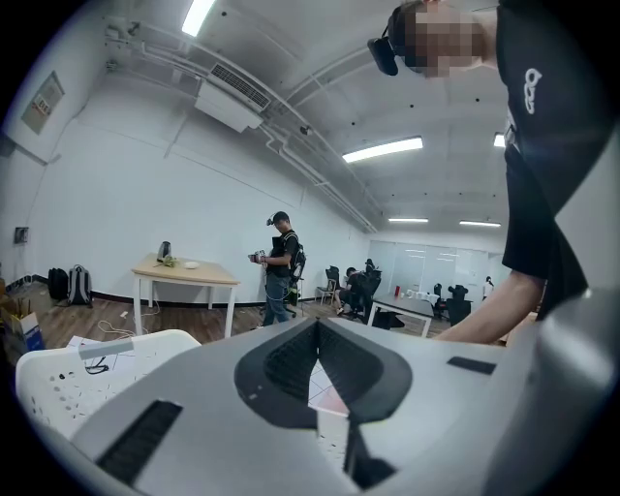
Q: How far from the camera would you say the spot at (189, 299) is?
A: 1.73 meters
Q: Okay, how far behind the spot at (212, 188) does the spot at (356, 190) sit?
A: 2.58 meters
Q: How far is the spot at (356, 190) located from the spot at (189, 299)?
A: 5.00 meters
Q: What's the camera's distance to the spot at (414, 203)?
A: 4.45 meters
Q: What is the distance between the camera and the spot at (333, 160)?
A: 3.27 meters
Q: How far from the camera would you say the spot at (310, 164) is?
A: 2.85 meters
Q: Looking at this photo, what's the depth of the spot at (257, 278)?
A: 2.59 meters
